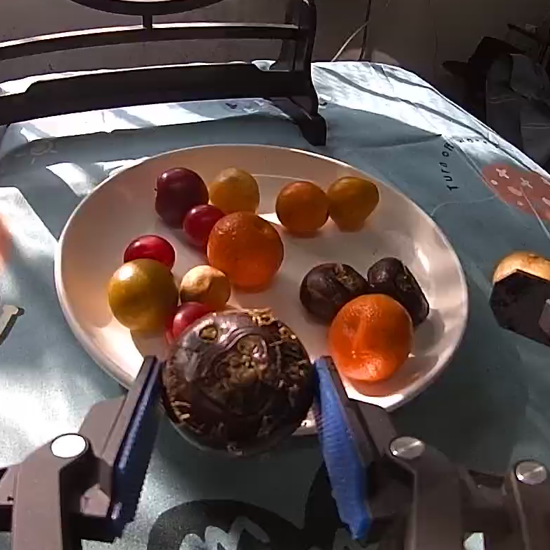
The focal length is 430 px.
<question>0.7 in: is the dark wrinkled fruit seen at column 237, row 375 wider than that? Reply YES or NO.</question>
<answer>YES</answer>
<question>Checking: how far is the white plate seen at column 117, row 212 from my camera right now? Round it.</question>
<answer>Somewhere near 29 cm.</answer>
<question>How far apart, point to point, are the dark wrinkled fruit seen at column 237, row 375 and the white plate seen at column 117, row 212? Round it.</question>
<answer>roughly 21 cm</answer>
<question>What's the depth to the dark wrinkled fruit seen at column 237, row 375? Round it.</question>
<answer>Looks like 10 cm.</answer>
